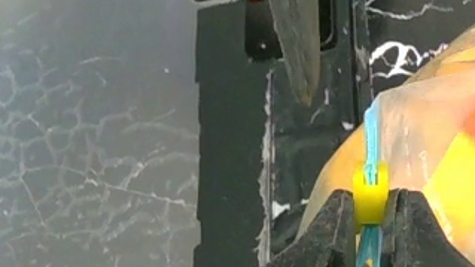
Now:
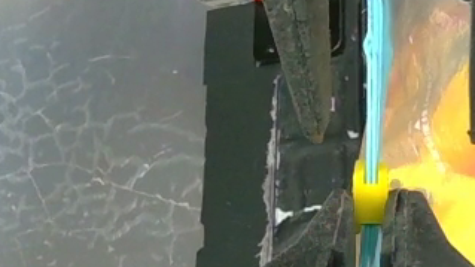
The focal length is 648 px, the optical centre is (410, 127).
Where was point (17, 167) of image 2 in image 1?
[8, 172]
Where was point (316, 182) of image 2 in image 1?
[312, 174]
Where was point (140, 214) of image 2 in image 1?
[135, 213]
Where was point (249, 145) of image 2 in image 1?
[244, 140]
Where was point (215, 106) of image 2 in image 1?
[208, 103]
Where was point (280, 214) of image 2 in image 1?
[277, 207]
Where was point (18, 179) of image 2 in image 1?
[10, 184]
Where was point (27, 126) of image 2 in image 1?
[17, 130]
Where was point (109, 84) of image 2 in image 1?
[100, 85]
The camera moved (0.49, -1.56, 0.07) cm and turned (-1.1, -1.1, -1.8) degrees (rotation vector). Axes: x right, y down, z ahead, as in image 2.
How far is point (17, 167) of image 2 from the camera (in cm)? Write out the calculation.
Match in image 1: (8, 172)
Lens distortion: too large to triangulate
Depth by eye: about 50.9 cm
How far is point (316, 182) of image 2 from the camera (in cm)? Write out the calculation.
Match in image 1: (312, 174)
Lens distortion: small
With the camera's turn undone = (312, 174) rotated by (1.1, 1.1, 1.8) degrees = (324, 159)
Disparity in y = 159 - 182 = -23 px
Pixels from centre = 159 - 127 = 32 px
Depth = (focal length * move down - pixels from centre * move ahead) / disparity = (648 * (-1.56) - 32 * 0.07) / (-23) = (-1010.88 - 2.24) / (-23) = -1013.12 / (-23) = 44.0 cm
